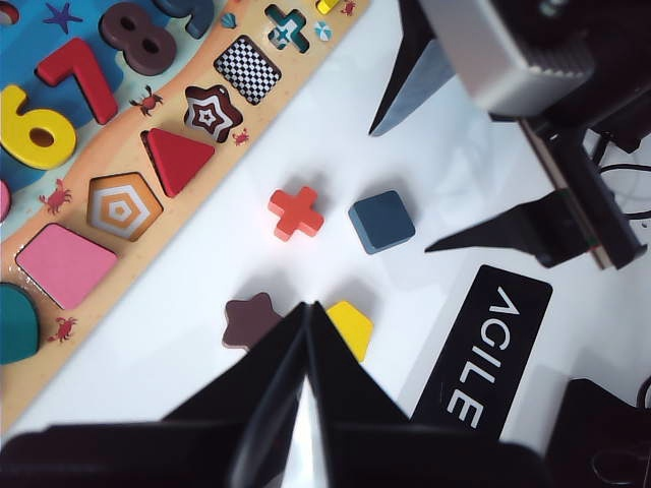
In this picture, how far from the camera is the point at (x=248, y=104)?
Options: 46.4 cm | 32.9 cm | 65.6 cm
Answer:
32.9 cm
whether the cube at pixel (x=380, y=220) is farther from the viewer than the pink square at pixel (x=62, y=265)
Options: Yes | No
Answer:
Yes
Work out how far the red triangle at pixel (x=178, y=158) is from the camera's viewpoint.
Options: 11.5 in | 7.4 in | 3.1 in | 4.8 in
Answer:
11.5 in
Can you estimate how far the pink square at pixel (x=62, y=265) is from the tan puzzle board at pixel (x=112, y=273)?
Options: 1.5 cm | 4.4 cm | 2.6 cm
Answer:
2.6 cm
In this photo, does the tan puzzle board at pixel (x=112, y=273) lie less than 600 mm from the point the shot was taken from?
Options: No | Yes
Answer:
Yes
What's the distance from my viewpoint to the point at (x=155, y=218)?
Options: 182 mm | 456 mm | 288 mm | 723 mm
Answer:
288 mm
